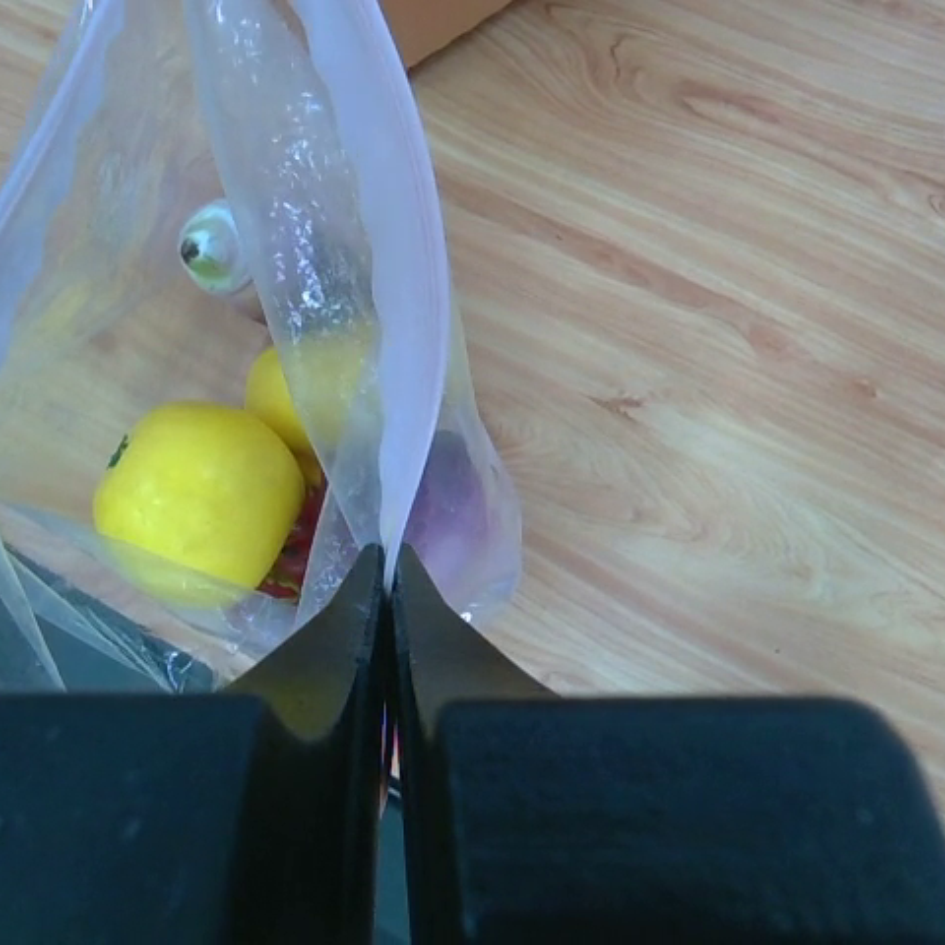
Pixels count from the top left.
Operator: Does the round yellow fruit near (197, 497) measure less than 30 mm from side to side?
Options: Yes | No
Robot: No
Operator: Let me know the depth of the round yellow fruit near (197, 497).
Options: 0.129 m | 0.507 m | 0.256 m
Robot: 0.256 m
